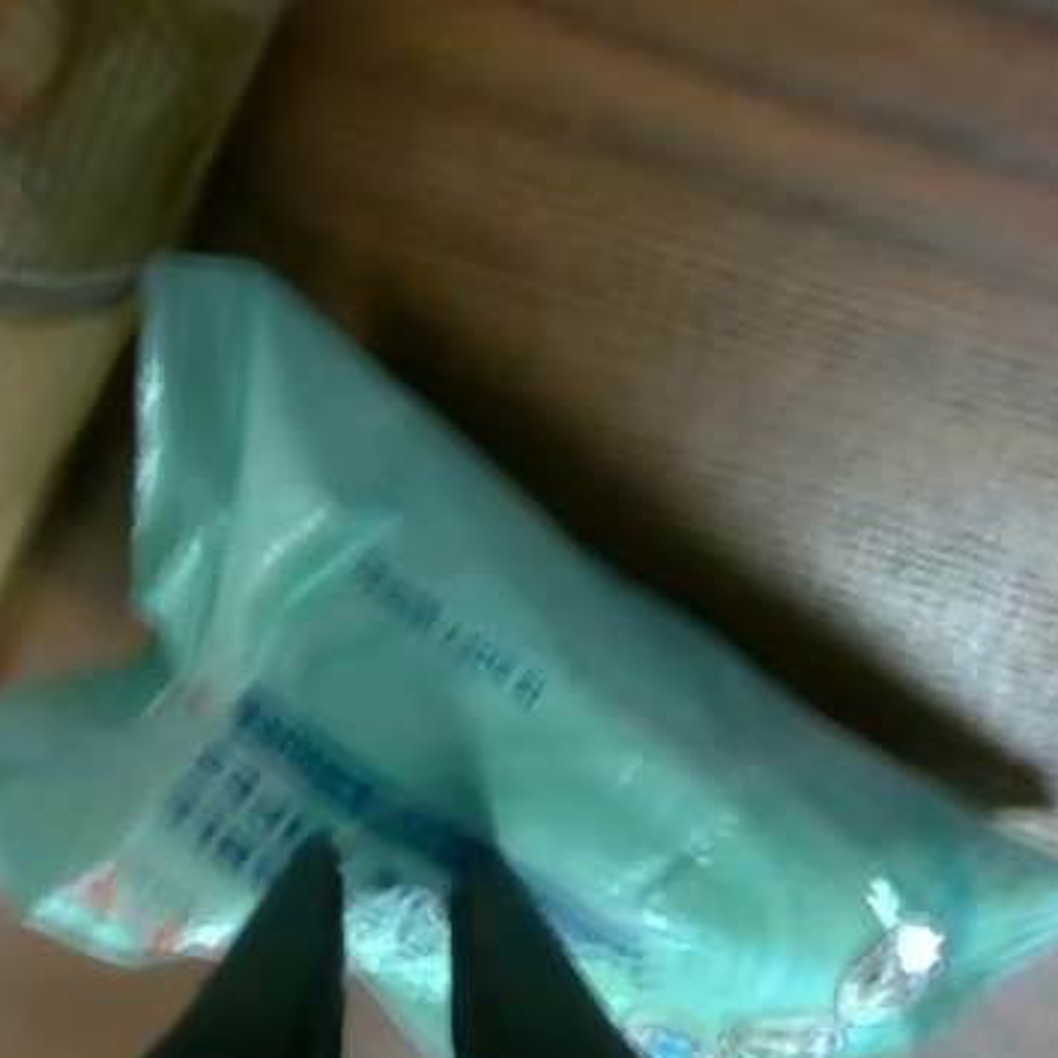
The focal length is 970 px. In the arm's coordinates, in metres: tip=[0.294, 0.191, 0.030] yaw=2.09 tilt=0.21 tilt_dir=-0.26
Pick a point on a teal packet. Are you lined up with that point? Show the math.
Teal packet: pixel (491, 688)
Spot straight below the gripper: (396, 871)
Gap right in the image ≈ 0.007 m
Gap up in the image ≈ 0.017 m
Image right, in the arm's axes = (cos(yaw), sin(yaw)) = (cos(2.09), sin(2.09)) = (-0.496, 0.868)
Image up, in the arm's axes = (-sin(yaw), cos(yaw)) = (-0.868, -0.496)
Move = gap right × image right + gap up × image up = 0.007 × (-0.496, 0.868) + 0.017 × (-0.868, -0.496) = (-0.018, -0.002) m
New position = tip + move = (0.294, 0.191) + (-0.018, -0.002) = (0.276, 0.189) m
Distance to move = √((-0.018)² + (-0.002)²) = 0.018 m
Lined up (within 0.02 m)? 0.018 < 0.02, so yes
